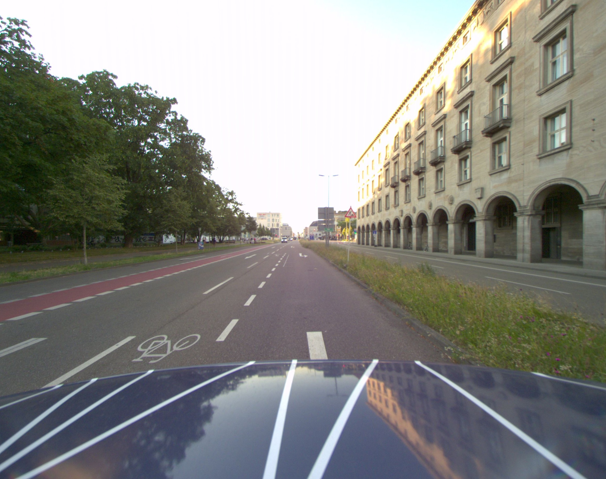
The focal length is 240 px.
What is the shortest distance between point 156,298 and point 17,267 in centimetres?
1418

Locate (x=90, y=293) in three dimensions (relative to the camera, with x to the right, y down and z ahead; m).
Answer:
(-7.01, 1.79, 7.59)

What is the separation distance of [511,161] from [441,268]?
984 cm

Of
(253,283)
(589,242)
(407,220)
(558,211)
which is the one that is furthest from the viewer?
(407,220)

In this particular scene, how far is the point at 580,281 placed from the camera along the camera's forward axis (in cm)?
1056

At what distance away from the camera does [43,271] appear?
40.5 feet

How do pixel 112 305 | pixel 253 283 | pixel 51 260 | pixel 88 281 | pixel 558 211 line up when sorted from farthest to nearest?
1. pixel 558 211
2. pixel 51 260
3. pixel 88 281
4. pixel 253 283
5. pixel 112 305

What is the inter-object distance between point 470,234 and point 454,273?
17.0m

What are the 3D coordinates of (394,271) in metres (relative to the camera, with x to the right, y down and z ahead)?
(3.59, 1.29, 9.62)

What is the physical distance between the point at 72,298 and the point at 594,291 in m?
17.0

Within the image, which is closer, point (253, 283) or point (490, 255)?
point (253, 283)

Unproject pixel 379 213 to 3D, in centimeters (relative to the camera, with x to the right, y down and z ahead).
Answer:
(1358, -464, 4375)

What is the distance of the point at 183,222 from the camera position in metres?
23.5

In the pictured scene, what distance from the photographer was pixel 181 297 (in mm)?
7017

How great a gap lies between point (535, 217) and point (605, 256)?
4.22 meters

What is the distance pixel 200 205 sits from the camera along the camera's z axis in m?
44.8

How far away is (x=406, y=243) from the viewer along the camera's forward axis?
3380 centimetres

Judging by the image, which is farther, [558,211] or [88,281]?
[558,211]

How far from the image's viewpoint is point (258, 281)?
30.5 feet

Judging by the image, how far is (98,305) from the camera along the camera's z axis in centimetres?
622

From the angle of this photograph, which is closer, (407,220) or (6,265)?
(6,265)

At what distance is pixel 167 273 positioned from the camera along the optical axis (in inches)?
467

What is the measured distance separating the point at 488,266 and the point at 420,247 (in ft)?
47.3
